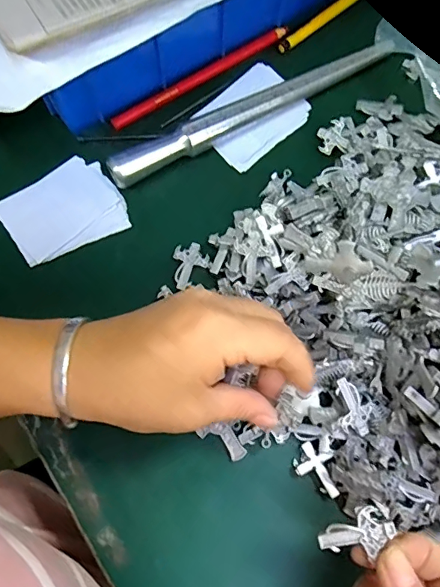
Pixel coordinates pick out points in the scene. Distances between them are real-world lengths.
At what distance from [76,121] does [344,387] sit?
0.860 ft

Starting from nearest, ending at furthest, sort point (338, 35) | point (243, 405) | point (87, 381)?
1. point (87, 381)
2. point (243, 405)
3. point (338, 35)

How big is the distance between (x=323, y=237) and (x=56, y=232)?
0.18 m

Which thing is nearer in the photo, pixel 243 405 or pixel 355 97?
pixel 243 405

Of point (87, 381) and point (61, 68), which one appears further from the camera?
point (61, 68)

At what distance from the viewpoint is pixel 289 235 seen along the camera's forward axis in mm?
301

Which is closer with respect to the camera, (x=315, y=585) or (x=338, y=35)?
(x=315, y=585)

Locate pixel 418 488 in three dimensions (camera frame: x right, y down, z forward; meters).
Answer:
(0.115, 0.113, 0.272)

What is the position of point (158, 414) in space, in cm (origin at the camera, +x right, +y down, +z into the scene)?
(-2.9, 5.7, 22.4)

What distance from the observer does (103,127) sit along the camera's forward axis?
1.169 ft

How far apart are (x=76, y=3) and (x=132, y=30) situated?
1.28 inches

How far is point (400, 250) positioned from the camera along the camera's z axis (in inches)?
10.44

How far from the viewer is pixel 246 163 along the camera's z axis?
355mm

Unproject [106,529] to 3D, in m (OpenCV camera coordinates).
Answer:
(-0.069, 0.142, 0.284)

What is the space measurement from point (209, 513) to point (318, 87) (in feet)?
1.03

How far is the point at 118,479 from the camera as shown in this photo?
11.55 inches

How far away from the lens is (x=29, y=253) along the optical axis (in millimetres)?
325

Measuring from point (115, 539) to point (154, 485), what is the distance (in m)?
0.04

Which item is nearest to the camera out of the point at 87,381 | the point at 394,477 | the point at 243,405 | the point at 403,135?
the point at 87,381

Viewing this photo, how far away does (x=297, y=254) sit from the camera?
303 mm

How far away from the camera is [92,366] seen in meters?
0.22

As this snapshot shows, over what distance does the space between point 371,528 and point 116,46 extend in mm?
291

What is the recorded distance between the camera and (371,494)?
0.27 metres
